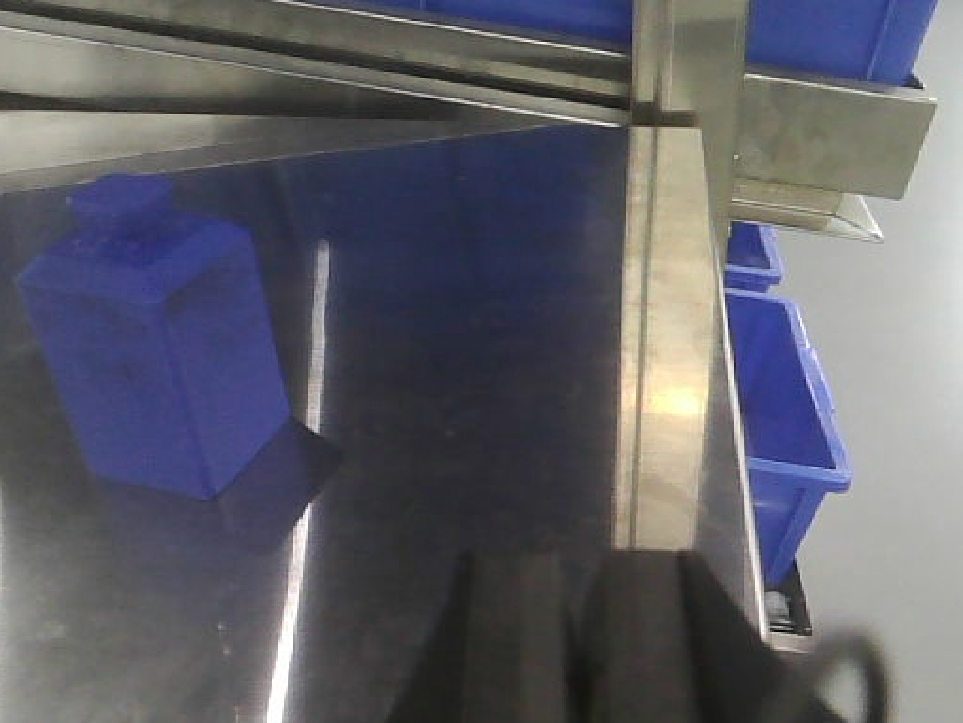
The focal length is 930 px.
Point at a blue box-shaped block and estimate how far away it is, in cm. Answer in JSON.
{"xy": [146, 303], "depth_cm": 24.4}
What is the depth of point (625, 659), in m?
0.09
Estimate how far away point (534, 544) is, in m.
0.27
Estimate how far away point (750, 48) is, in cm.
59.7
